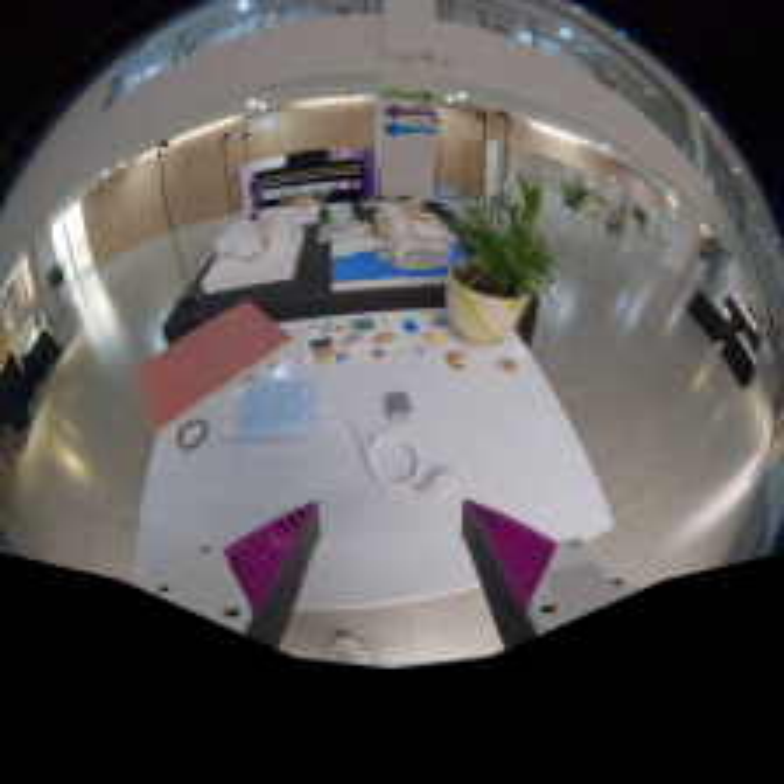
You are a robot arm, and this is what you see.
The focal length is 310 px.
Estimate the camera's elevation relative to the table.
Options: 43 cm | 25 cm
43 cm
